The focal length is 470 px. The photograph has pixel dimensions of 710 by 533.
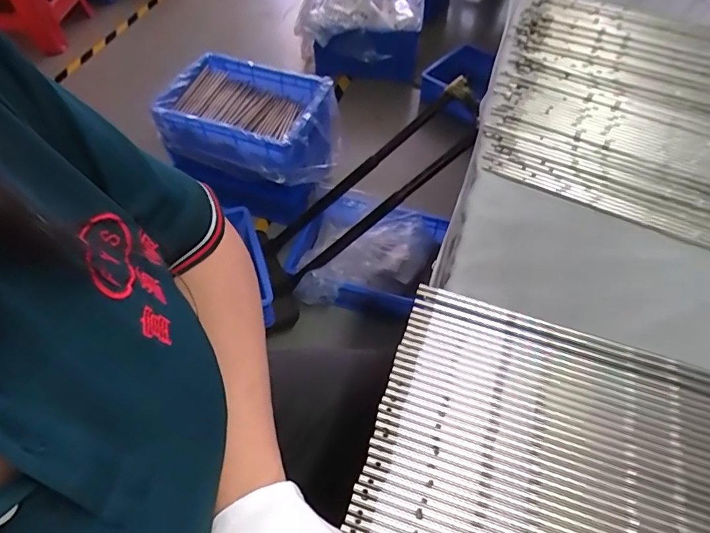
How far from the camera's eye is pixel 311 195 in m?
1.26

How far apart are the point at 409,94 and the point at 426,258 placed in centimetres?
71.4

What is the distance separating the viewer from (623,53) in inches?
22.25

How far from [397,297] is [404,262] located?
9.5cm

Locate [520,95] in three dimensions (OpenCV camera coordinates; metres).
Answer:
(0.185, -0.190, 0.525)

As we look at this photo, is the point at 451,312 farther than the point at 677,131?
No

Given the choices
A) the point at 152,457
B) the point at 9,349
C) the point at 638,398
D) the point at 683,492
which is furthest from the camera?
the point at 638,398

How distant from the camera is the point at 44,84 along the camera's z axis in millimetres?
225

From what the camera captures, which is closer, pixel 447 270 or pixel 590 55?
pixel 447 270

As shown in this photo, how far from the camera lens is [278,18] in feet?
5.82

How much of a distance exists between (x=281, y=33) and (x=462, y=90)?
1.04m

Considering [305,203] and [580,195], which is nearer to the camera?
[580,195]

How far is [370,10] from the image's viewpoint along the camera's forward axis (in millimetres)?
1486

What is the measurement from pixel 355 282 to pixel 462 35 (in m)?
1.40

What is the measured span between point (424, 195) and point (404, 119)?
22.04 inches

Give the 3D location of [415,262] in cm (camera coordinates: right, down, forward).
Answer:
(15.3, -0.9, 119.4)

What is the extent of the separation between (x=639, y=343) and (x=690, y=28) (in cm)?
49.0

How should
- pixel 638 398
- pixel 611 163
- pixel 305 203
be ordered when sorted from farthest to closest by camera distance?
pixel 305 203, pixel 611 163, pixel 638 398

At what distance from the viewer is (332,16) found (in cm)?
148.0

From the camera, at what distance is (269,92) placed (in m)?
1.28

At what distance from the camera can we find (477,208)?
0.45 m

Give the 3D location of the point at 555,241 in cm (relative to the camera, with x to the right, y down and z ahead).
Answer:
(17.8, -2.2, 41.8)

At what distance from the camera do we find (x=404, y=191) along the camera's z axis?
3.313ft
